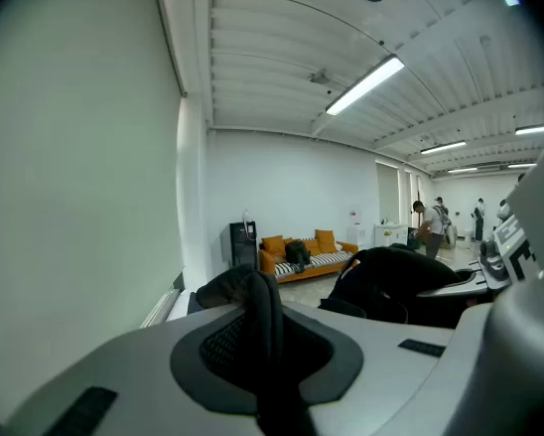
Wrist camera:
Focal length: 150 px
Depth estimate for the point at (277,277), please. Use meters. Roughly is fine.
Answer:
Around 2.0 m.
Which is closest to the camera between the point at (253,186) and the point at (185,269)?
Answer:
The point at (185,269).
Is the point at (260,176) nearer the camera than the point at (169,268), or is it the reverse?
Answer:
The point at (169,268).
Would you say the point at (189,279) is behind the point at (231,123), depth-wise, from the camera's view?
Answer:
No.
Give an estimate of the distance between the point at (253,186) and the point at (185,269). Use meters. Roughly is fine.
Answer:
Around 1.7 m.
